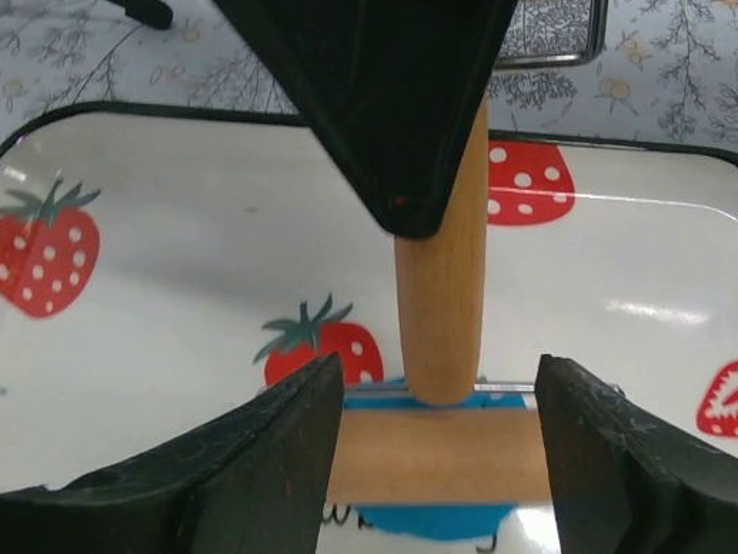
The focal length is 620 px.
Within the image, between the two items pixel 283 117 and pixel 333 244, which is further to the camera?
pixel 283 117

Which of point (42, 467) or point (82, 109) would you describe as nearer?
point (42, 467)

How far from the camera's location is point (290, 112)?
0.30m

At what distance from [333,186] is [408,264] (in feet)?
0.46

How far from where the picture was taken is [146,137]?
30.5 cm

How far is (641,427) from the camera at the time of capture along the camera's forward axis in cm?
9.1

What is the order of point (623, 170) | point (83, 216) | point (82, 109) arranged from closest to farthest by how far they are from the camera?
point (623, 170) → point (83, 216) → point (82, 109)

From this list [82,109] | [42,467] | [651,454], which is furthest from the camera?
[82,109]

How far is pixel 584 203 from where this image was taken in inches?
10.38

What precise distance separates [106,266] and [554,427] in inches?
8.71

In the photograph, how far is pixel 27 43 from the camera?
33.7 cm

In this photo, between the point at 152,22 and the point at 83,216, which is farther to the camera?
the point at 152,22

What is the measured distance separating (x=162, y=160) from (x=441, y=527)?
0.20m

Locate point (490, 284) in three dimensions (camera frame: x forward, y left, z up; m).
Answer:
(0.254, -0.051, -0.003)

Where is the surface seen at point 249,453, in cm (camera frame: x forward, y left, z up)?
(8.7, 1.6, -2.5)

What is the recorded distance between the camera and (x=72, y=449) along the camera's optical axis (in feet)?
0.81

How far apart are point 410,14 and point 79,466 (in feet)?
0.71

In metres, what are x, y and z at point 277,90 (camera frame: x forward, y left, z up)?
(0.309, 0.043, 0.091)

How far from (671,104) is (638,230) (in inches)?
2.93

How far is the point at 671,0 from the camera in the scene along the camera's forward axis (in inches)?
12.16

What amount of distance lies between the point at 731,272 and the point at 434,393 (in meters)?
0.16

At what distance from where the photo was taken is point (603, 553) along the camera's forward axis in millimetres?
83

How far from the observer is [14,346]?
26.9cm
